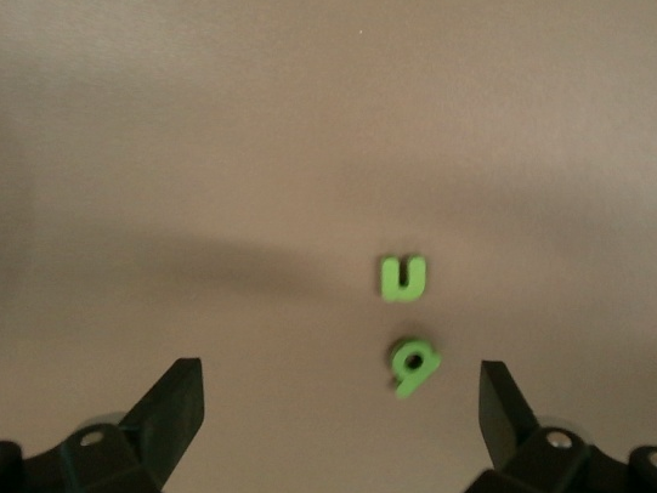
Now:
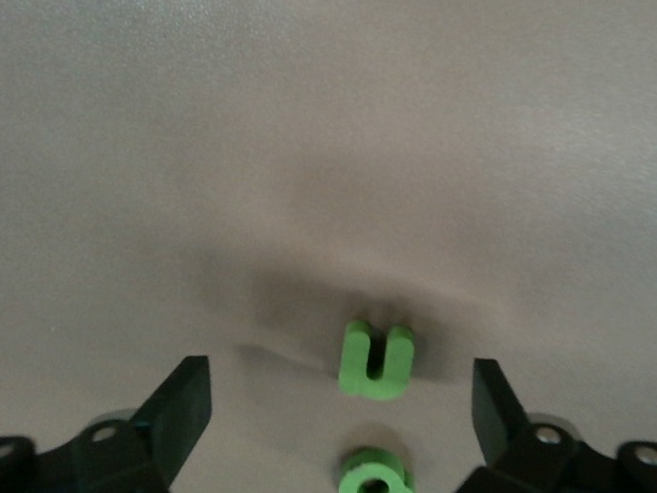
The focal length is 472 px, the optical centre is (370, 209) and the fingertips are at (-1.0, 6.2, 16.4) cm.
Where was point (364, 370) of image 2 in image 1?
[398, 282]
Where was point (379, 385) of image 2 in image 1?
[407, 291]
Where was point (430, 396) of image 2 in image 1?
[439, 296]
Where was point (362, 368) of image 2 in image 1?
[396, 281]
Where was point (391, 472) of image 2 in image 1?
[423, 347]
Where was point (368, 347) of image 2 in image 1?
[398, 267]
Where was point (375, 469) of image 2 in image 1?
[412, 347]
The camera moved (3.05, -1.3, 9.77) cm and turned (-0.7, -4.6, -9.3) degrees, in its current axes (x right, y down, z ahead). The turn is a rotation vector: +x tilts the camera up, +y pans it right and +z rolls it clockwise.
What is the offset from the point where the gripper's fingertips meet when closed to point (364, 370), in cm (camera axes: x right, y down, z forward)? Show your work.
Same point in image 1: (398, 282)
Lens distortion: small
Without the rotation = (398, 282) rotated by (0.7, 4.6, 9.3) degrees = (424, 283)
Disparity in y = 283 - 370 = -87 px
Pixels from centre = 283 - 209 = 74 px
Depth = (focal length * move down - pixels from centre * move ahead) / disparity = (472 * (-1.3) - 74 * 9.77) / (-87) = (-613.6 - 722.98) / (-87) = -1336.58 / (-87) = 15.4 cm
Right of the camera = (x - centre x) * depth / focal length = (364 - 370) * 15.4 / 472 = -0.2 cm
Down from the camera = (y - centre y) * depth / focal length = (370 - 209) * 15.4 / 472 = 5.3 cm
Offset = (right, down, depth) - fingertips = (-0.2, 5.3, 15.4) - (-1.0, 6.2, 16.4) = (0.8, -0.9, -1.0) cm
Is that point where the fingertips would close? yes
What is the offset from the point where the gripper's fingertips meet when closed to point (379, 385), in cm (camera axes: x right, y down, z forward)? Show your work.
Same point in image 1: (407, 291)
Lens distortion: small
Without the rotation = (407, 291) rotated by (0.7, 4.6, 9.3) degrees = (432, 294)
Disparity in y = 294 - 385 = -91 px
Pixels from centre = 294 - 209 = 85 px
Depth = (focal length * move down - pixels from centre * move ahead) / disparity = (472 * (-1.3) - 85 * 9.77) / (-91) = (-613.6 - 830.45) / (-91) = -1444.05 / (-91) = 15.9 cm
Right of the camera = (x - centre x) * depth / focal length = (379 - 370) * 15.9 / 472 = 0.3 cm
Down from the camera = (y - centre y) * depth / focal length = (385 - 209) * 15.9 / 472 = 5.9 cm
Offset = (right, down, depth) - fingertips = (0.3, 5.9, 15.9) - (-1.0, 6.2, 16.4) = (1.3, -0.3, -0.5) cm
Is that point where the fingertips would close? yes
